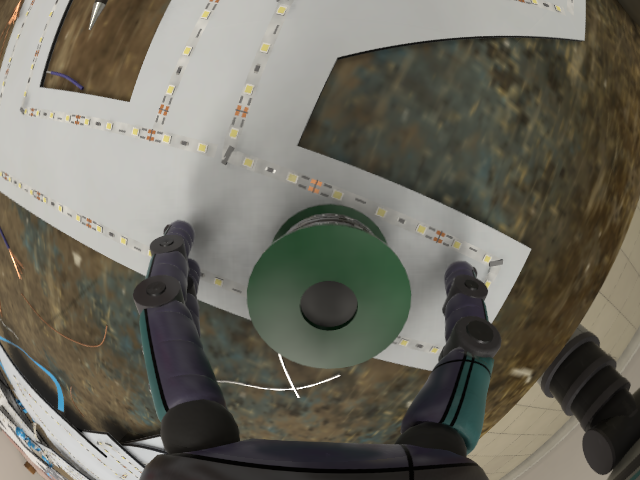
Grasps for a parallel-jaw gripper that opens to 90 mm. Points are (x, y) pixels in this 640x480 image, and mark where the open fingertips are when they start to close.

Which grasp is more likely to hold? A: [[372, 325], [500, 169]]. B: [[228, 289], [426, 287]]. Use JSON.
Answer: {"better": "B", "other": "finger_hits_object"}

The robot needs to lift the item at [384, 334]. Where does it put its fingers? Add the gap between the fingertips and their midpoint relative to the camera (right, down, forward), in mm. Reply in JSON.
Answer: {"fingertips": [[235, 266], [418, 265]], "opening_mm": 68, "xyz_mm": [3, 10, 101]}

